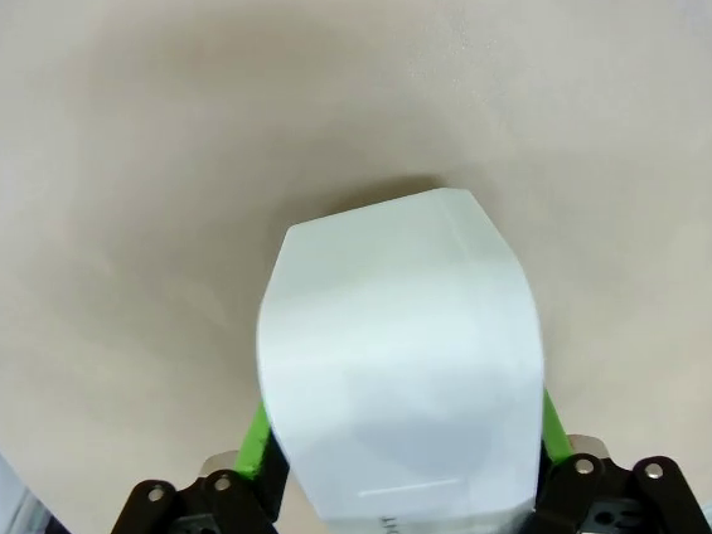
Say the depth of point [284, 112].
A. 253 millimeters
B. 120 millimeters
B
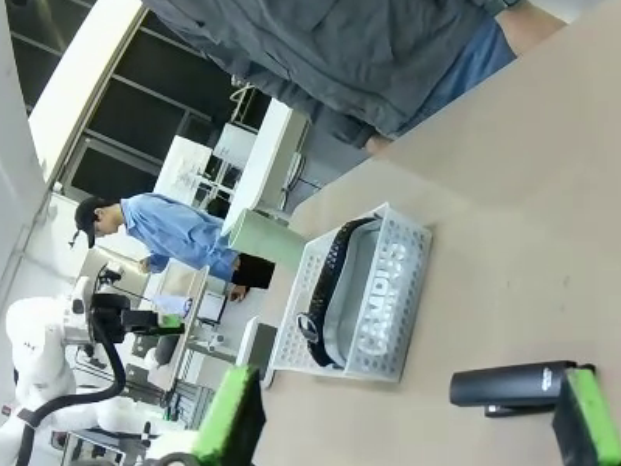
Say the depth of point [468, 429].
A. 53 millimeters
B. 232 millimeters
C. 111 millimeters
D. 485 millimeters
D
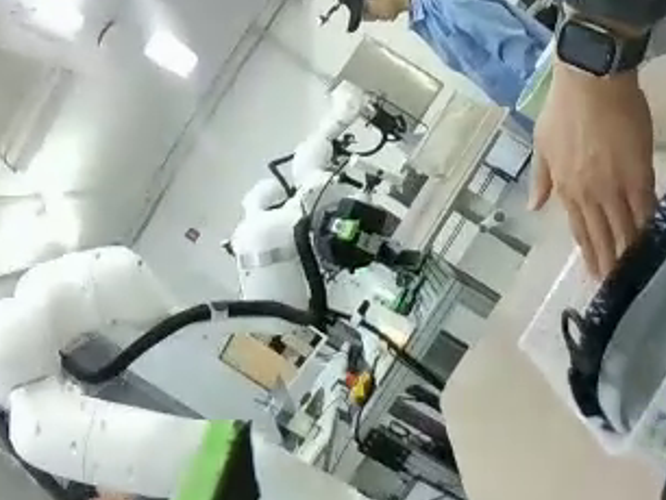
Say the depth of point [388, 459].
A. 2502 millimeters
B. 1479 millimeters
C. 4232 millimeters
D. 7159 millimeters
A
